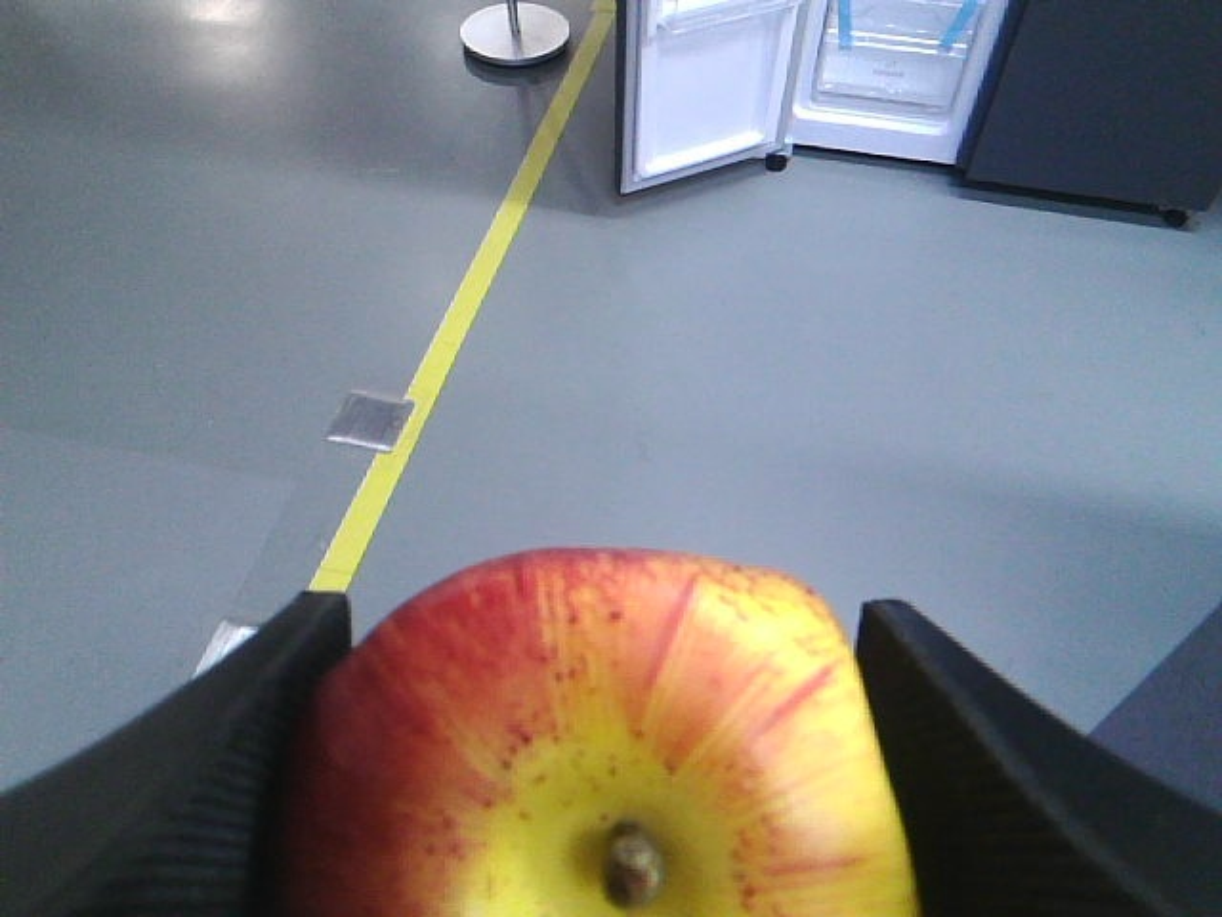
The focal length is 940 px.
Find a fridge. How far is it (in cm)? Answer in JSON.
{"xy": [728, 81], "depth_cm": 184.7}
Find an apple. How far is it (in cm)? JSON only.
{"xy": [579, 730], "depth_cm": 9.4}
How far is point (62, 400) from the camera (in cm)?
163.7
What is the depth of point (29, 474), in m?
1.53
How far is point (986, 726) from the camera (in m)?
0.09
